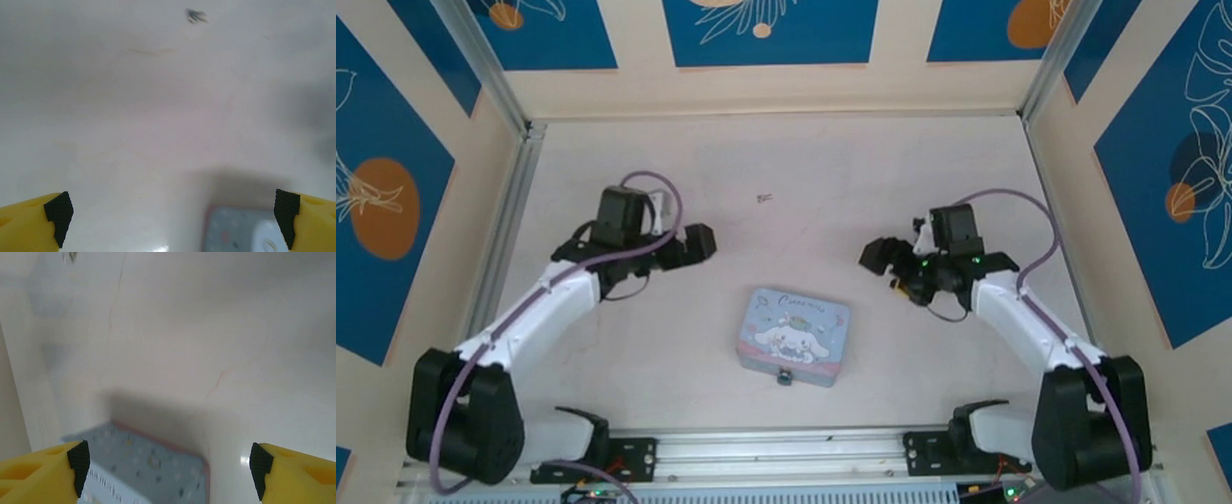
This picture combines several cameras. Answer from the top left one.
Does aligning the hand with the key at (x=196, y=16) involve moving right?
Yes

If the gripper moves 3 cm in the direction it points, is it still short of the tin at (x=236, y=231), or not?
Yes

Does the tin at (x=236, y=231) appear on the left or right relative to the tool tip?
My answer: right.

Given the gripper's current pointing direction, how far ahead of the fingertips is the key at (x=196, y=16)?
That'd be 253 mm.

